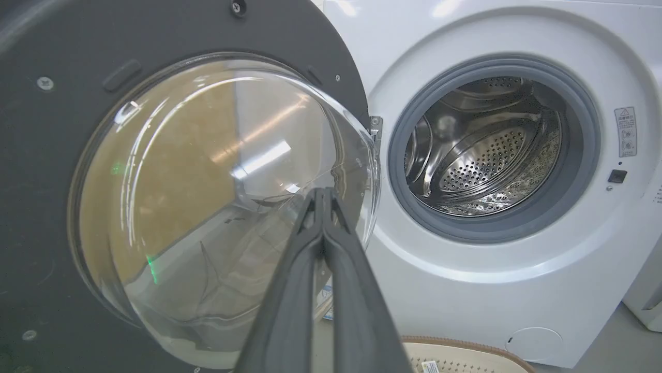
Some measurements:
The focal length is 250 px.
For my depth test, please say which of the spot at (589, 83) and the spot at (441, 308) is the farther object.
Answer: The spot at (441, 308), I'd say.
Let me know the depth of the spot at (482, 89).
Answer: 66.8 cm.
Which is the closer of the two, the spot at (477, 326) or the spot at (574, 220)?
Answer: The spot at (574, 220) is nearer.
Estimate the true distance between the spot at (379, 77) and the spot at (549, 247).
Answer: roughly 44.6 cm
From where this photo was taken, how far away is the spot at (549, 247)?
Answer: About 45.7 cm from the camera.
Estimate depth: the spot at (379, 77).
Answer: The spot at (379, 77) sits about 41.3 cm away.
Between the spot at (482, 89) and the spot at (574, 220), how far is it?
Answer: 39.8 cm
